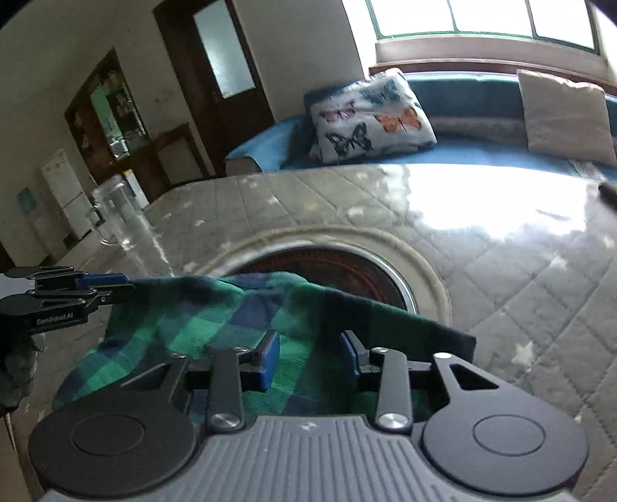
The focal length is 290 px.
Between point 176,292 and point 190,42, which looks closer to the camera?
point 176,292

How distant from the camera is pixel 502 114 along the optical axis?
1.17m

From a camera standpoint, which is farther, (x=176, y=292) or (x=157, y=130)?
(x=157, y=130)

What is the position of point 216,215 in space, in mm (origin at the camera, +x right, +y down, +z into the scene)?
(-160, -93, 486)

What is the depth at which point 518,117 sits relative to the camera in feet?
3.69

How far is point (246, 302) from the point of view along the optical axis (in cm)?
24.8

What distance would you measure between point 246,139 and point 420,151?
1793mm

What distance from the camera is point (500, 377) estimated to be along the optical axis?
15.2 centimetres

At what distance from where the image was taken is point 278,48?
5.321 ft

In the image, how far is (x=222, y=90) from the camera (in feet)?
7.72

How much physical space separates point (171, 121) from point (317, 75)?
166.5 centimetres

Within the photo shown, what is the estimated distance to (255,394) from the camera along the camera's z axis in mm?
176

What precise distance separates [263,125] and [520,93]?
6.745 feet

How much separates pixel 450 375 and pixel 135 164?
299.1 centimetres

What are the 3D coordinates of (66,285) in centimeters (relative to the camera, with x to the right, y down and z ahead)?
(-24.5, 1.7, 21.5)

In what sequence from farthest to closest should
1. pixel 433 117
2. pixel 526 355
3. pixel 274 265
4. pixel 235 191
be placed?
pixel 433 117
pixel 235 191
pixel 274 265
pixel 526 355

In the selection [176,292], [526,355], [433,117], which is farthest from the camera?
[433,117]

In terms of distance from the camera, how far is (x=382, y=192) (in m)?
0.38

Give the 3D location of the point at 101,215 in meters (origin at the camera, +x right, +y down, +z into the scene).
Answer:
(-0.430, -0.111, 0.481)

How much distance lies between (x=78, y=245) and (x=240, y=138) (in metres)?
3.30

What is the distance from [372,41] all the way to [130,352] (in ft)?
8.28

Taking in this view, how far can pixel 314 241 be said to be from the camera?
341 millimetres

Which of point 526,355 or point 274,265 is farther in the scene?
point 274,265
